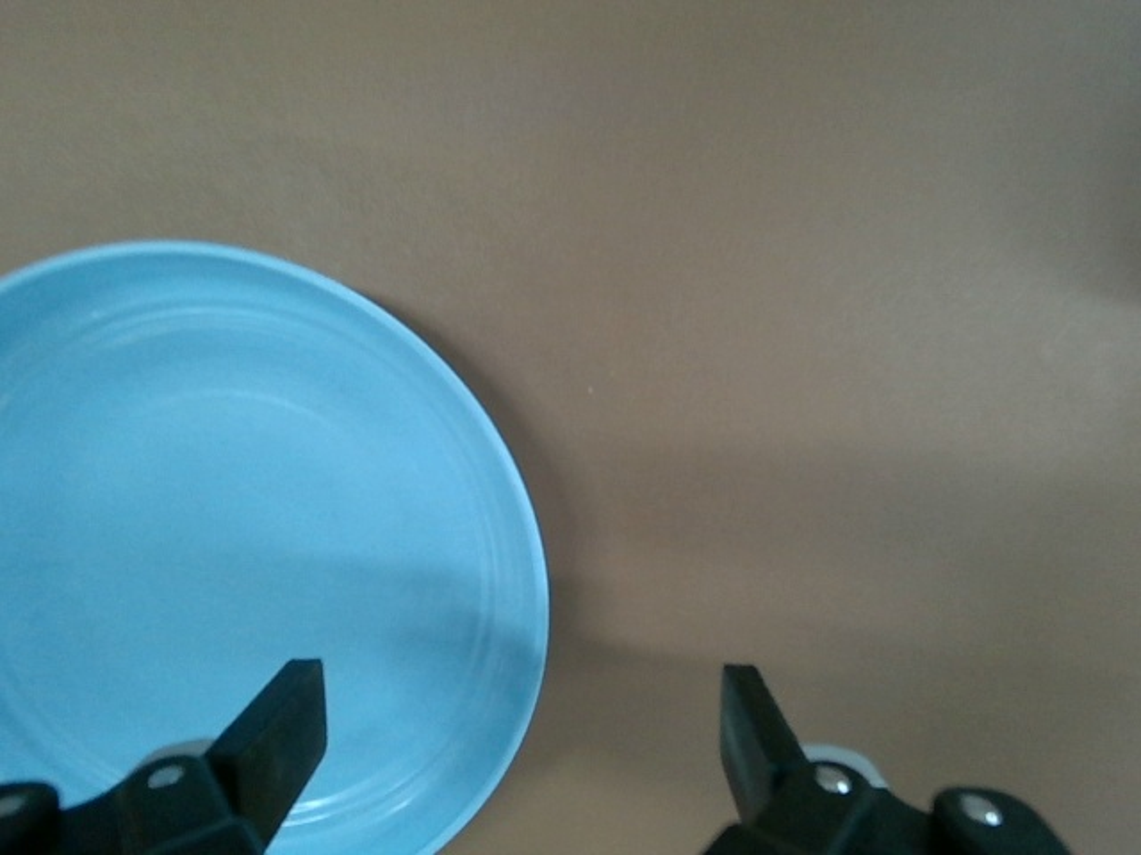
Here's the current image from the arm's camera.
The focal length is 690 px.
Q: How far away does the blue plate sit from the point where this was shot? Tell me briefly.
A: Somewhere near 20.8cm.
